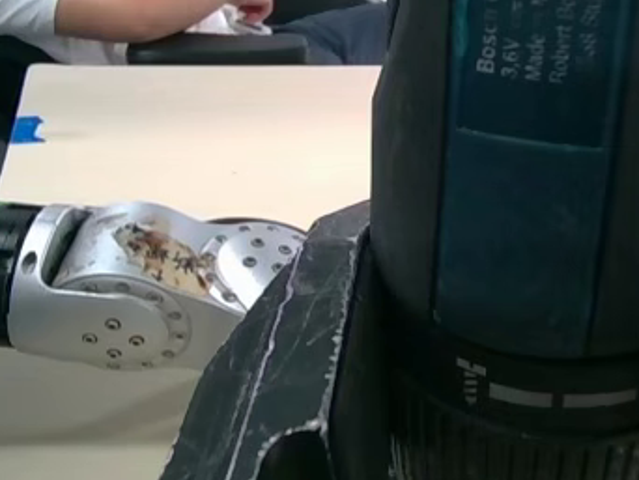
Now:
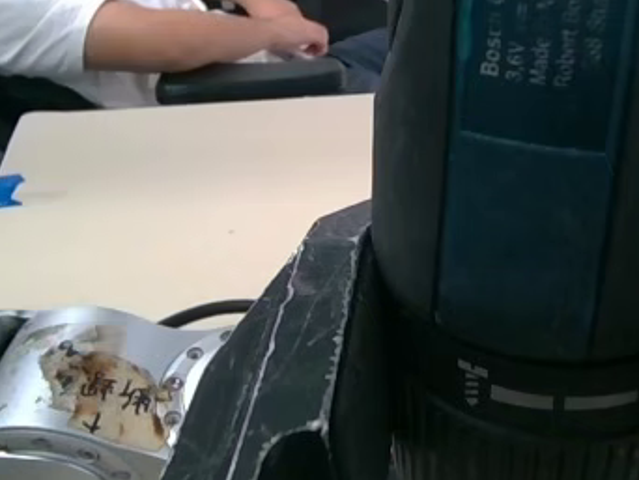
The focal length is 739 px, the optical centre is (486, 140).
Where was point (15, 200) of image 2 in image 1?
[39, 138]
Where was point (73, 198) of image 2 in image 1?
[90, 139]
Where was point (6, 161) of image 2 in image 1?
[23, 105]
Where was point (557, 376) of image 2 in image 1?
on the gripper
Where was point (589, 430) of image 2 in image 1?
on the gripper
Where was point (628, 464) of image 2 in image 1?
on the gripper
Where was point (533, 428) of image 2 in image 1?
on the gripper
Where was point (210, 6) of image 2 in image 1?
out of view
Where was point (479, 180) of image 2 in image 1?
on the gripper
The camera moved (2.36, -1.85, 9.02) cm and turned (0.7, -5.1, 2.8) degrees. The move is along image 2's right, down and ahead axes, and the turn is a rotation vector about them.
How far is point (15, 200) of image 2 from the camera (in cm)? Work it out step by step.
In image 1: (39, 138)
Lens distortion: too large to triangulate
Estimated depth ~ 45.7 cm
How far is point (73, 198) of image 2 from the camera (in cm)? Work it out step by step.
In image 1: (90, 139)
Lens distortion: small
With the camera's turn undone = (90, 139) rotated by (-0.7, 5.1, -2.8) degrees = (172, 165)
Disparity in x = 172 - 73 = 99 px
Pixels from centre = 172 - 486 = -314 px
Depth = (focal length * move right - pixels from centre * move ahead) / disparity = (739 * 2.36 - (-314) * 9.02) / 99 = (1744.04 - (-2832.28)) / 99 = 4576.32 / 99 = 46.2 cm
